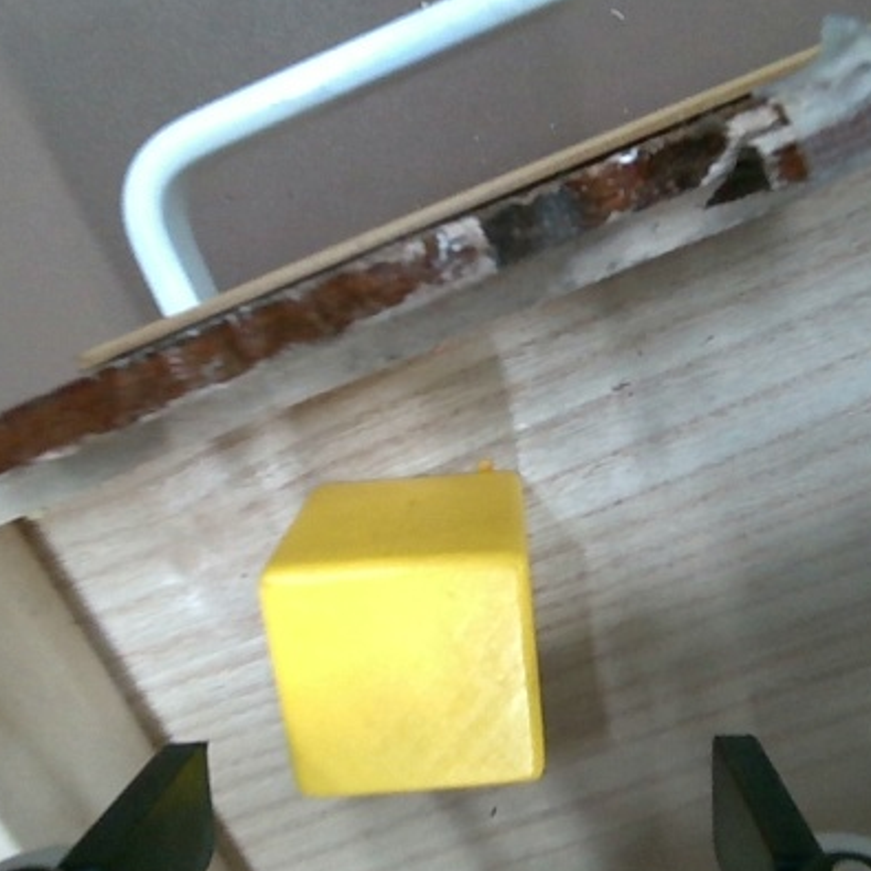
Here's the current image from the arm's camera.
Measured against the claw, the yellow block lies left.
The z-distance from the camera to the yellow block is 6.1 in.
To aim directly at the yellow block, the end effector must shift, in its own camera frame, up.
